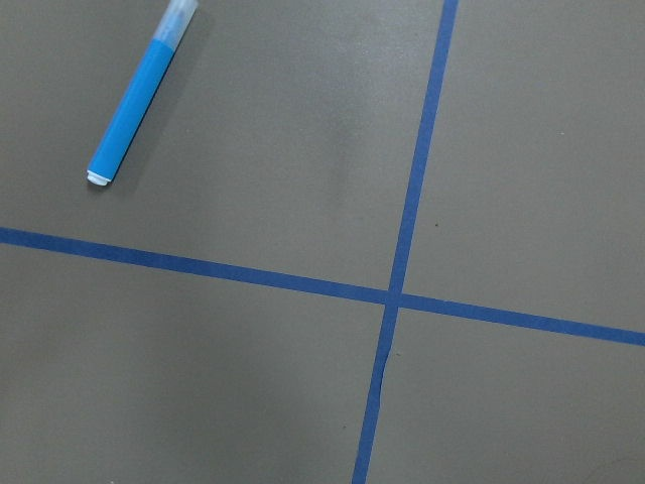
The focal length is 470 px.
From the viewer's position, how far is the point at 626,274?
0.347m

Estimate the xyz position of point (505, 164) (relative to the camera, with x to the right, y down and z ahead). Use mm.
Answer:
(131, -54, 333)

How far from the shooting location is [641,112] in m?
0.343

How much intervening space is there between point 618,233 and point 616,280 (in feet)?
0.116

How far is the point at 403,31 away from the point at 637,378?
311 millimetres

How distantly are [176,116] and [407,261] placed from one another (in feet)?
0.605

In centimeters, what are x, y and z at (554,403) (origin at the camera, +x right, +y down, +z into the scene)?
(17.2, 12.1, 34.4)

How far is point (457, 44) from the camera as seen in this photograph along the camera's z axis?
32.5 cm

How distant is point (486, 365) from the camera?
337 mm

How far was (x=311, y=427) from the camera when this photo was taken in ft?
1.063

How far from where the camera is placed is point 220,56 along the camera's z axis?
30.7 cm

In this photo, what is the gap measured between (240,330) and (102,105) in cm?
17.2

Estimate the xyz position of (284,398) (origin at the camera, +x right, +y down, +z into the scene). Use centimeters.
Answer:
(-2.6, 11.0, 32.1)

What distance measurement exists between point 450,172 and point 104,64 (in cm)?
24.2

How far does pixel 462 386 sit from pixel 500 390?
0.029 meters

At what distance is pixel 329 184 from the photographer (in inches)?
12.55

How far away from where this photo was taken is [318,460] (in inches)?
12.82

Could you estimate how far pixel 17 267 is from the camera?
0.298 meters

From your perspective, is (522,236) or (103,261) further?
(522,236)

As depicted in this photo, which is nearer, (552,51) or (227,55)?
(227,55)
